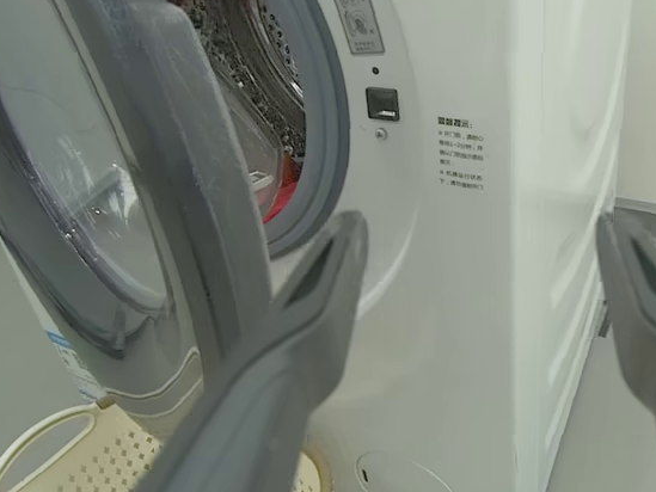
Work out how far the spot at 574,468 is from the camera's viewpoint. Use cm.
60.4 cm
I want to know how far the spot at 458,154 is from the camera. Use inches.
13.2 in
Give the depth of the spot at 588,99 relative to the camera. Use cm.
45.4 cm
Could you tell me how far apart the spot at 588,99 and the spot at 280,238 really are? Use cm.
27.7 cm
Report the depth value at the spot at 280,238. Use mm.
486 mm
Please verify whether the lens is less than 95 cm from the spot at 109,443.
yes
